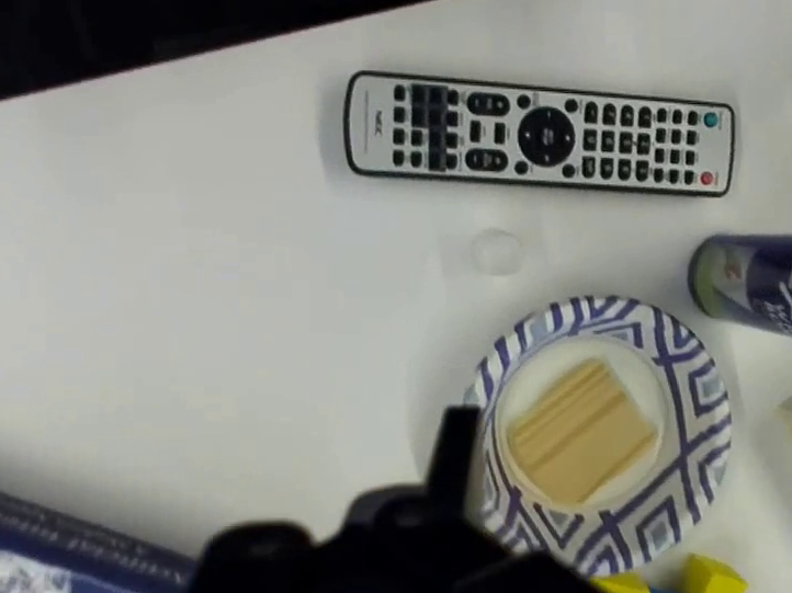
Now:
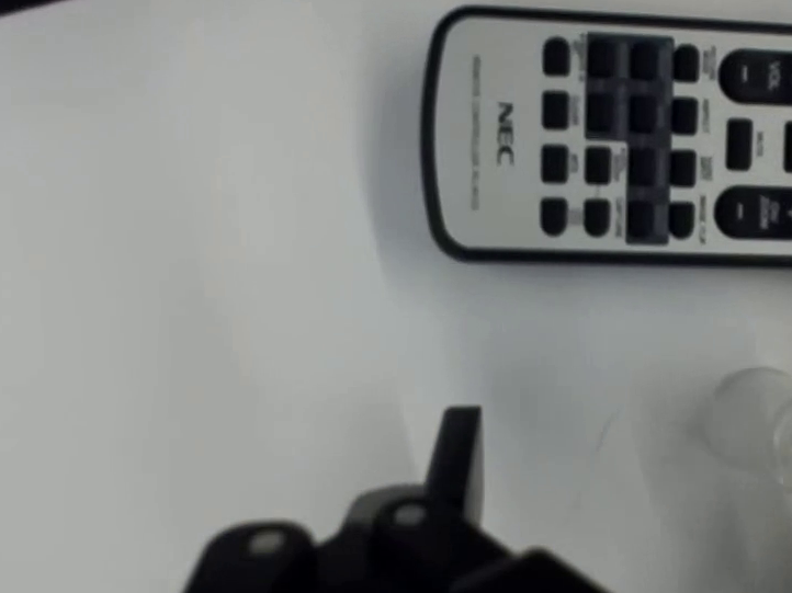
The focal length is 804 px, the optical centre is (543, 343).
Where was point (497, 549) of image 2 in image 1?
on the gripper
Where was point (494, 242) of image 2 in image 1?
[373, 167]
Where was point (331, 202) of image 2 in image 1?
[302, 148]
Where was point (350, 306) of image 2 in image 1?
[310, 194]
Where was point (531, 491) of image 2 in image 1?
[390, 279]
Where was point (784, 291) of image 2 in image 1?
[503, 195]
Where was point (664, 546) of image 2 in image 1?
[449, 306]
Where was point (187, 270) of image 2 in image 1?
[239, 175]
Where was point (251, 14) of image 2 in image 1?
[268, 66]
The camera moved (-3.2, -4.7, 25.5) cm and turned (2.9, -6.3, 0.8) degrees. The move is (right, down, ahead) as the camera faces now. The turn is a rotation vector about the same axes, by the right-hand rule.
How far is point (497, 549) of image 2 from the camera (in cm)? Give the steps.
Match in image 1: it moves with the camera, so can't triangulate
Depth ≈ 10.6 cm
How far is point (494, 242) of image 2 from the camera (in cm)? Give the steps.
Match in image 1: (373, 167)
Lens distortion: small
With the camera's turn undone = (373, 167) rotated by (-2.9, 6.3, -0.8) degrees = (463, 214)
Parallax in x = 463 - 494 = -31 px
Pixels from centre = 463 - 543 = -80 px
Depth = (focal length · move right - pixels from centre · move ahead) / parallax = (804 · (-3.2) - (-80) · 25.5) / (-31) = (-2572.8 - (-2040)) / (-31) = -532.8 / (-31) = 17.2 cm
